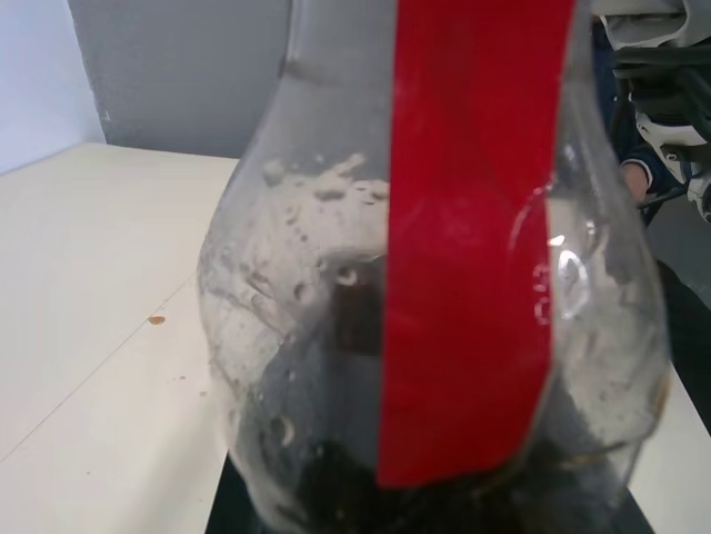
Prompt: Which one is closer up, point (x=203, y=470) or point (x=94, y=300)?
Response: Point (x=203, y=470).

Prompt: I need to know: is point (x=163, y=460) nearer the camera than point (x=488, y=85) is? (Y/N)
Response: N.

Prompt: Of point (x=508, y=94) and point (x=152, y=503), which has the smaller depth?
Response: Point (x=508, y=94).

Prompt: Checking: how far is point (x=158, y=312) from my camera right now?
Response: Approximately 38.3 centimetres.

Prompt: what is distance between point (x=488, y=85) and point (x=203, y=470)
Response: Approximately 25.4 centimetres.

